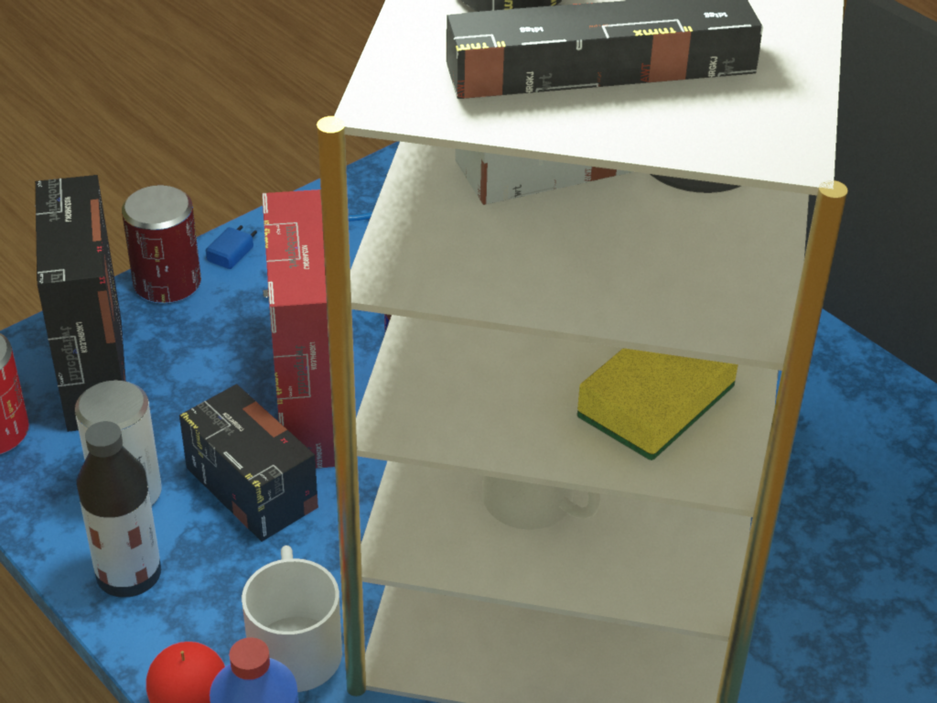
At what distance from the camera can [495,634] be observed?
147.5 centimetres

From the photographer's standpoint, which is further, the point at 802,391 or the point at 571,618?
the point at 571,618

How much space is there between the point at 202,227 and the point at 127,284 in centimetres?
131.2

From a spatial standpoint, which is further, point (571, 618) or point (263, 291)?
point (263, 291)

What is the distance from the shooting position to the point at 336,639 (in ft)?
4.676

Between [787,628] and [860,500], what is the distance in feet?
0.597

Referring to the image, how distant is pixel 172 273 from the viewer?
1.773 m

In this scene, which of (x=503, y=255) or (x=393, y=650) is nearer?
(x=503, y=255)

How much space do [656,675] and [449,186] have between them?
0.488 m

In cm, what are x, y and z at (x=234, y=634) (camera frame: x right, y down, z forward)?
(-20.7, 25.1, 147.7)

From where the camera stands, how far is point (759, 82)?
1.084 meters

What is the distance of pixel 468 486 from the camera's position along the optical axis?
1.408m

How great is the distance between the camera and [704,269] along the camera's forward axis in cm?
117.0

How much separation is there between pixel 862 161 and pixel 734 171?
0.709 metres

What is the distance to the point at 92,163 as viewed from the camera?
326.5cm

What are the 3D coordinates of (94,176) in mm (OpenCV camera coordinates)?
(-370, -173, 1648)

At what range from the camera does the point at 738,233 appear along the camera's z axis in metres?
1.200
